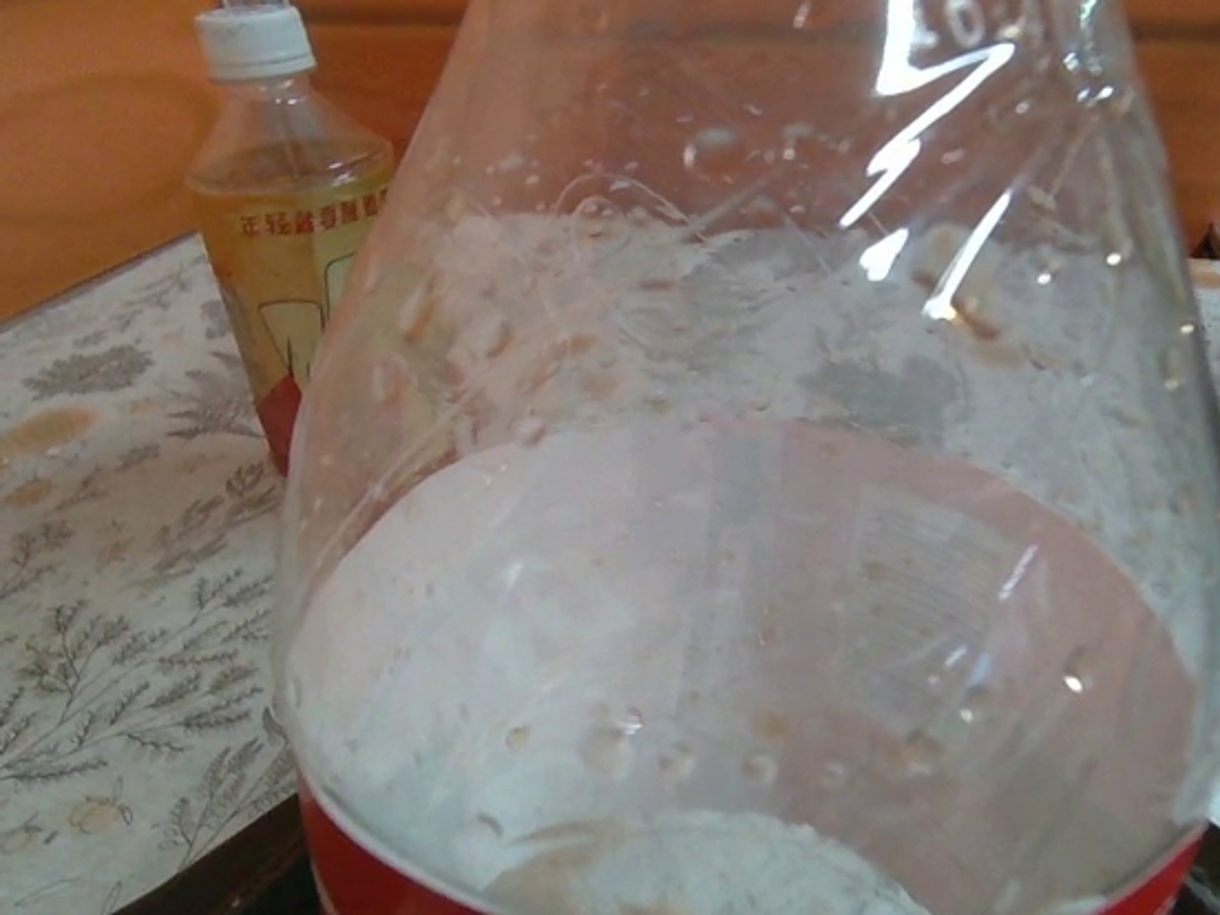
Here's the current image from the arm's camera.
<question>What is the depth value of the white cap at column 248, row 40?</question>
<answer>That's 25.2 cm.</answer>
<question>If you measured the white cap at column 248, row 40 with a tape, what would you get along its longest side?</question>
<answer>2.9 cm, roughly.</answer>
